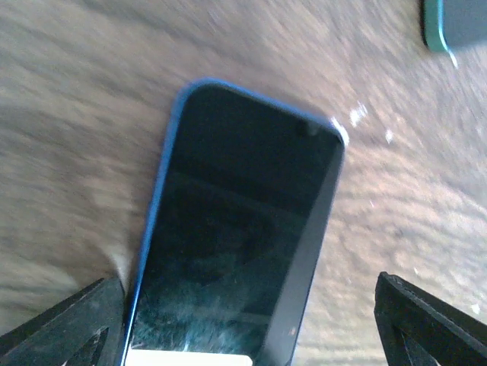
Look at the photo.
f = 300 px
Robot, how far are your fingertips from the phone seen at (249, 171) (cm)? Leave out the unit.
4.2

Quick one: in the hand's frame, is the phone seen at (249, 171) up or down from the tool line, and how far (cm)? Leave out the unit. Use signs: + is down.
-3.1

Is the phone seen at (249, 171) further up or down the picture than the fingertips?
up

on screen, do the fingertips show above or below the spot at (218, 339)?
above

